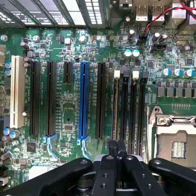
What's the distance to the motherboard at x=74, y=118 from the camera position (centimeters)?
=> 19.9cm
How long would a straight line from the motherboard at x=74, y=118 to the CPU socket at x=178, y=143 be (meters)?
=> 0.128m
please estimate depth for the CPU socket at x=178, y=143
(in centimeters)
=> 18.5cm
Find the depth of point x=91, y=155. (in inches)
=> 7.8in
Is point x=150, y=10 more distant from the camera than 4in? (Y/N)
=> Y
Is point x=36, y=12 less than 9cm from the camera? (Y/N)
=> N
